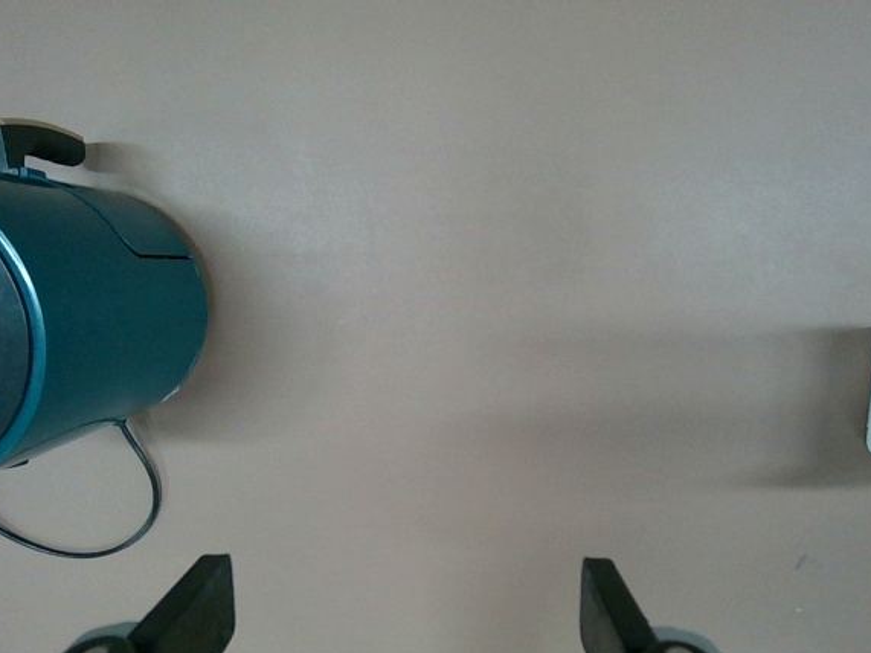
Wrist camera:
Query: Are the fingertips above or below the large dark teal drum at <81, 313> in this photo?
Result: below
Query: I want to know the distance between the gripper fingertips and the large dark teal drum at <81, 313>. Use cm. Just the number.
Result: 35.0
